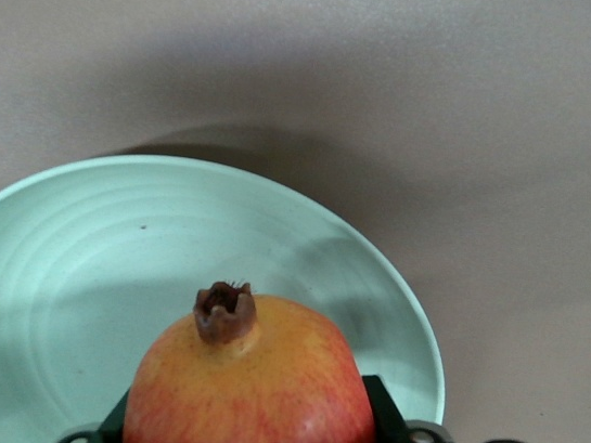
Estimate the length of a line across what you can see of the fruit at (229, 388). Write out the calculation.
Physical span ~ 6.8 cm
Edge pixels: (130, 388), (364, 388)
Span in pixels = 364 - 130 = 234 px
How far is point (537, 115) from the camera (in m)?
0.15
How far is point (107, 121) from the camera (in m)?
0.16
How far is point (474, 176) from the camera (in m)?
0.16
